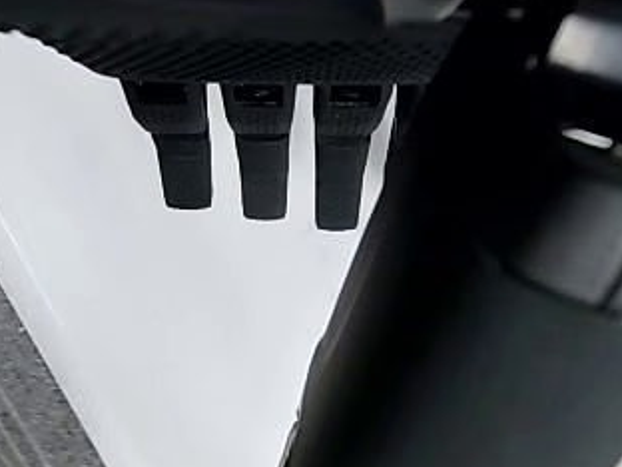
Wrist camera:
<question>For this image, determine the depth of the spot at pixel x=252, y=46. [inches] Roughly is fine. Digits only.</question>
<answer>3</answer>
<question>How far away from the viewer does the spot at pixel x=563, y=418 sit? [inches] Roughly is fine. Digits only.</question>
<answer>2</answer>
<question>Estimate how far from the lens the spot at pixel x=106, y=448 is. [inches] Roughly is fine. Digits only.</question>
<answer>23</answer>
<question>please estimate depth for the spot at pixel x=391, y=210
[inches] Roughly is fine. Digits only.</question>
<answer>2</answer>
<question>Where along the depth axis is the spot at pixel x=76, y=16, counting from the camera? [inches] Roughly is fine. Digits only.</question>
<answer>2</answer>
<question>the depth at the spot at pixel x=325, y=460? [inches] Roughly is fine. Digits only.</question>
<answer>2</answer>
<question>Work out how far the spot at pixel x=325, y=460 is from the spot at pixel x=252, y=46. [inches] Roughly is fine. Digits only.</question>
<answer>2</answer>
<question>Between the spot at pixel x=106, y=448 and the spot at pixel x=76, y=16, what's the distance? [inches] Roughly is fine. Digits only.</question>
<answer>24</answer>
